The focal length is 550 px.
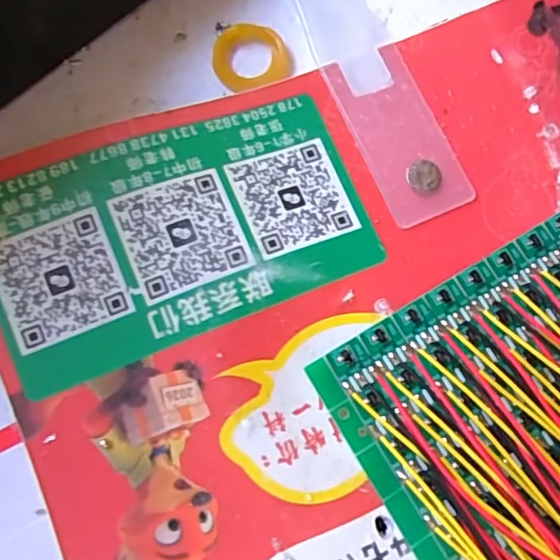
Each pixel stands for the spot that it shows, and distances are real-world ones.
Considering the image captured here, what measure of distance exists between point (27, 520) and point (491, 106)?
137mm

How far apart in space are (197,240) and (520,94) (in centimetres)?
8.7

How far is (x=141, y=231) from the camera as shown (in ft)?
0.379

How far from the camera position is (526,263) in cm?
12.4

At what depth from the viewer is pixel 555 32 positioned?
0.139 meters

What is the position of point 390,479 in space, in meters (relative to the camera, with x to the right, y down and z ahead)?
(0.022, 0.040, 0.111)

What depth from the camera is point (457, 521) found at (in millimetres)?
109

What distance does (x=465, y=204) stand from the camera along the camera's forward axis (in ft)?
0.427

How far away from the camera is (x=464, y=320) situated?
120mm

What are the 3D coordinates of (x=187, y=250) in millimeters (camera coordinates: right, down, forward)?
(-19, -6, 116)

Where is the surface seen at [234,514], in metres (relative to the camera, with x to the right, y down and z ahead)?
(-0.009, 0.046, 0.107)

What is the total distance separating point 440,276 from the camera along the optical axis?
124mm

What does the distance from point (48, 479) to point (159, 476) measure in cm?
2.2

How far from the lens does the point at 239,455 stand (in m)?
0.109

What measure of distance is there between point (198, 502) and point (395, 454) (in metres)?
0.040

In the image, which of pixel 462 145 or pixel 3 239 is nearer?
pixel 3 239

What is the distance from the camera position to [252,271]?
11.7 centimetres

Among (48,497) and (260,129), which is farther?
(260,129)

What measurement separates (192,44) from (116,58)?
0.062 feet

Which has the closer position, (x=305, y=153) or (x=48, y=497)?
(x=48, y=497)
